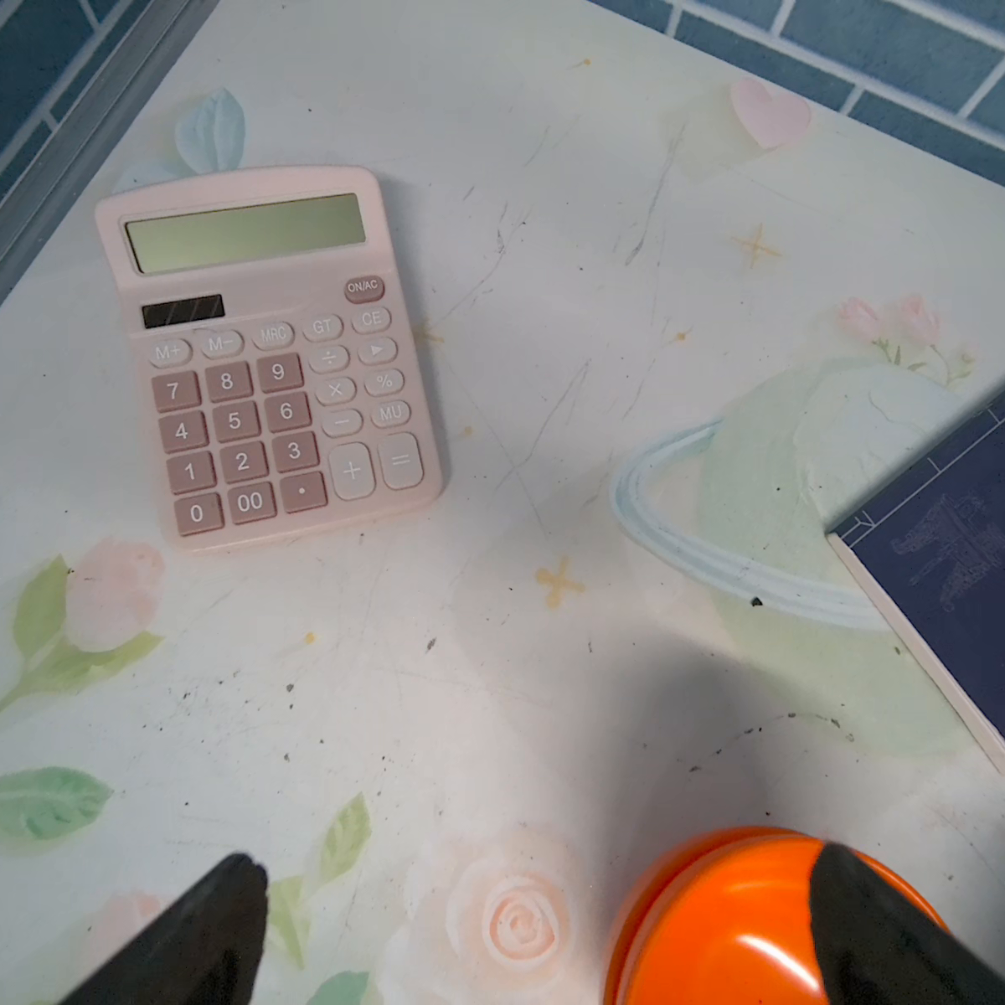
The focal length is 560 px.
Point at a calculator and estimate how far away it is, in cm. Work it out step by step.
Pixel: (286, 424)
Endpoints: (232, 171), (309, 531)
Apparent size = sqrt((309 - 232)^2 + (531 - 171)^2) = 368 px
True size ≈ 15.0 cm
Depth = focal length * true size / apparent size = 560 * 15.0 / 368 = 22.8 cm
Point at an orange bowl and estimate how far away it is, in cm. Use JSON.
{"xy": [711, 940], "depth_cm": 21.4}
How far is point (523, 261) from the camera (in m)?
0.296
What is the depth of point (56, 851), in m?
0.213
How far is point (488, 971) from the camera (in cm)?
22.0
